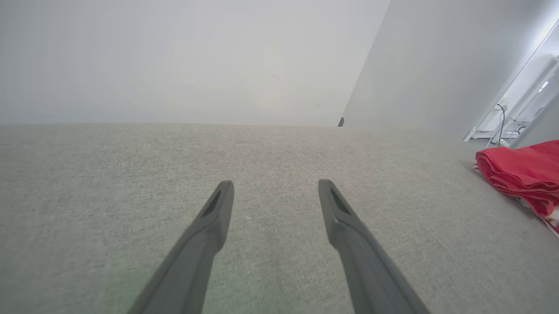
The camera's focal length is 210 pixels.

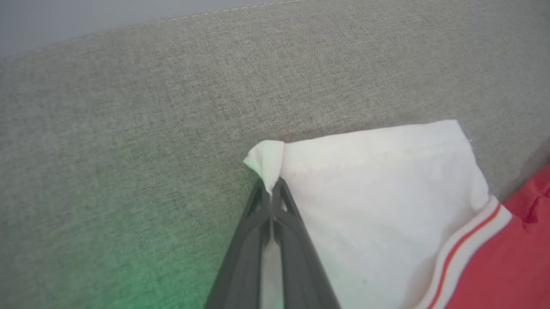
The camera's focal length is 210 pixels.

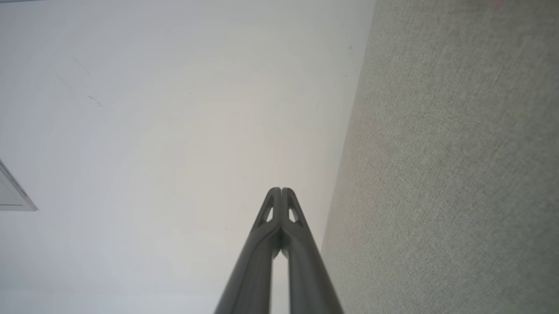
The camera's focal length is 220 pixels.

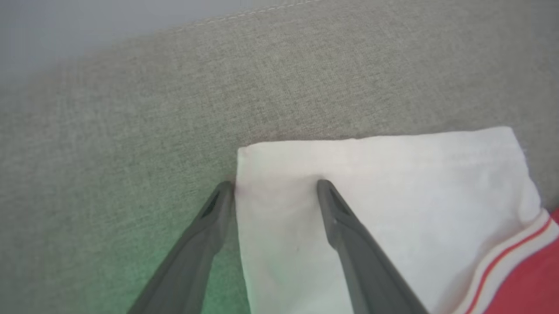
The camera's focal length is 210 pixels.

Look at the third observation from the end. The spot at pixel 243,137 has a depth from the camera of 4 inches.
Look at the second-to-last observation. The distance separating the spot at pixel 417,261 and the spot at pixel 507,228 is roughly 3 inches.
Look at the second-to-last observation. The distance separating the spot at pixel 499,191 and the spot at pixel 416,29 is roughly 6 inches.
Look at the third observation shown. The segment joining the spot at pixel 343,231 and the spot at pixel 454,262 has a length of 9 inches.
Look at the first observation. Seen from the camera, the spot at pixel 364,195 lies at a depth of 9 inches.
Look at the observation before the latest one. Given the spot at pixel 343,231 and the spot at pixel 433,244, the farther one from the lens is the spot at pixel 343,231.
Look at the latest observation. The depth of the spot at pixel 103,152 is 4 inches.
